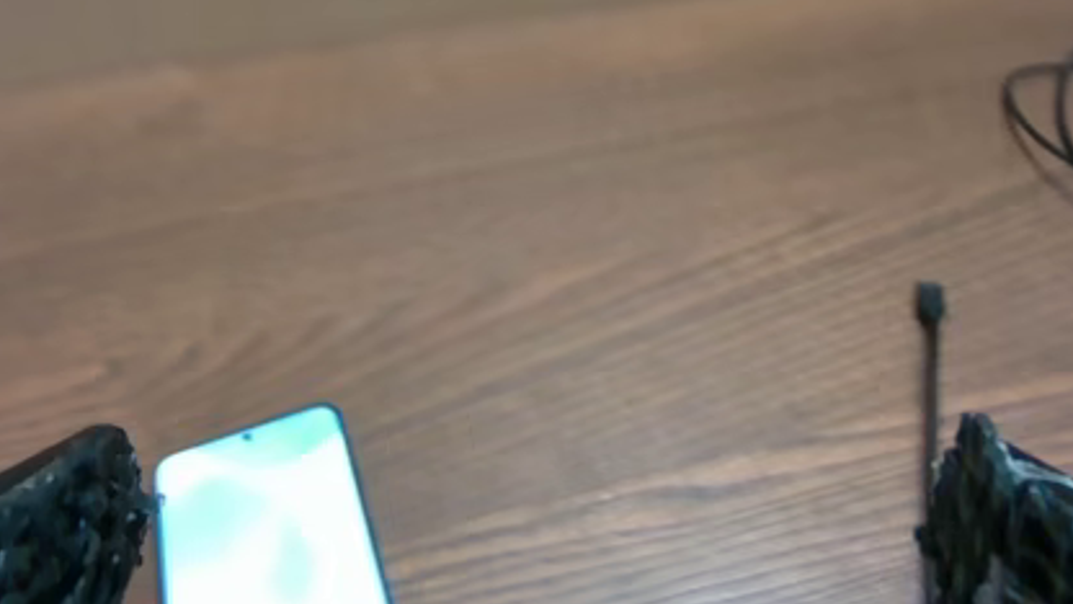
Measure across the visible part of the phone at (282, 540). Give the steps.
Physical size ~ 7.3 cm
Opposite edges: (162, 573), (366, 518)
Apparent size = sqrt((366 - 162)**2 + (573 - 518)**2) = 211 px
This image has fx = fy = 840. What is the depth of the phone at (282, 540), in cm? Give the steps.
Distance = focal length * physical size / apparent size = 840 * 7.3 / 211 = 29.1 cm
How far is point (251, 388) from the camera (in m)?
0.37
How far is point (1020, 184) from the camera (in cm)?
47.7
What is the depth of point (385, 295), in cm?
41.2
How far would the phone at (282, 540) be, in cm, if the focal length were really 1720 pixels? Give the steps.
Distance = focal length * physical size / apparent size = 1720 * 7.3 / 211 = 59.5 cm
